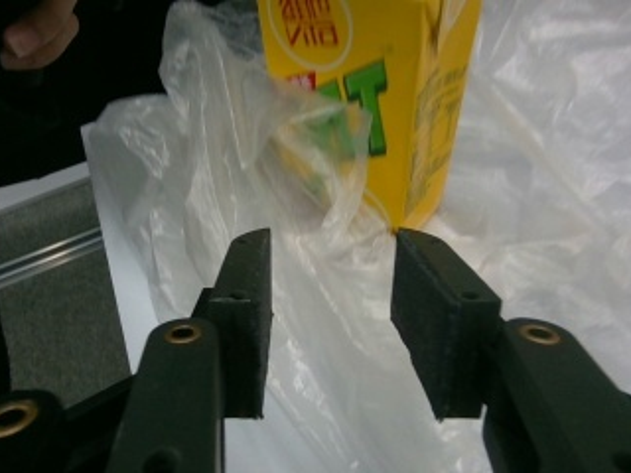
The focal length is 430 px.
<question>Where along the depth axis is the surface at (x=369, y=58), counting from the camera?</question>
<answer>133 millimetres</answer>
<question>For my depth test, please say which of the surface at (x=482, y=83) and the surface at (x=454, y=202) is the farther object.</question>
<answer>the surface at (x=482, y=83)</answer>
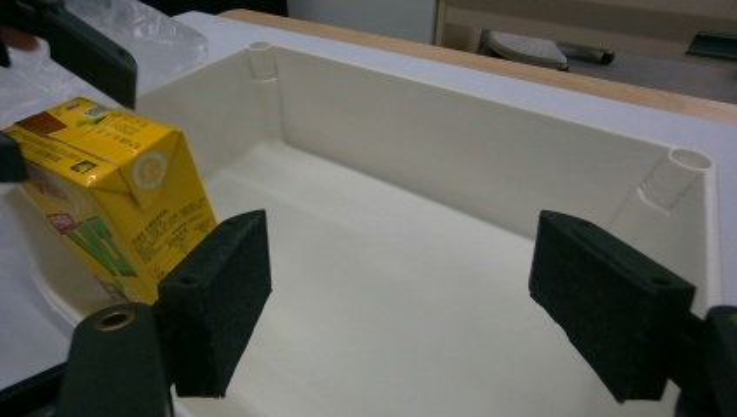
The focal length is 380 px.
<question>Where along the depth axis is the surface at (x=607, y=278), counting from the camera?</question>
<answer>72 millimetres</answer>
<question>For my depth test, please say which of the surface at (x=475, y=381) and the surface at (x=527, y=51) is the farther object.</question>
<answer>the surface at (x=527, y=51)</answer>
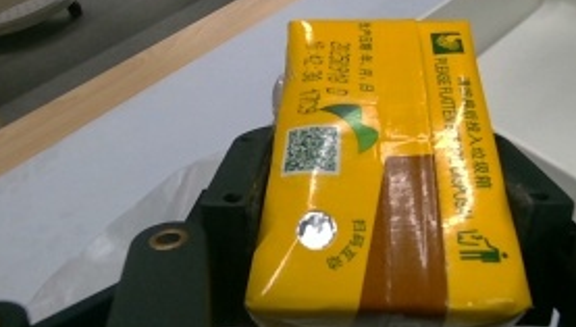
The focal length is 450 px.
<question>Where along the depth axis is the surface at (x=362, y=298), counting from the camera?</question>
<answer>69 millimetres</answer>
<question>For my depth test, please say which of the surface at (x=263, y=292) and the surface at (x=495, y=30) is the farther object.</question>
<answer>the surface at (x=495, y=30)</answer>
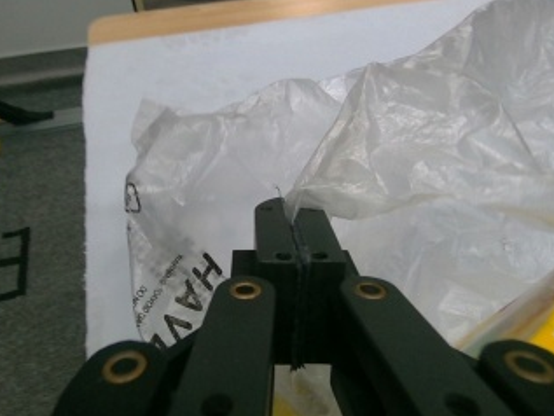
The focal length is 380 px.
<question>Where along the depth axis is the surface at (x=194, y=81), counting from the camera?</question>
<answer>329 millimetres</answer>
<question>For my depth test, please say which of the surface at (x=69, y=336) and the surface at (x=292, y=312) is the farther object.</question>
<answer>the surface at (x=69, y=336)</answer>
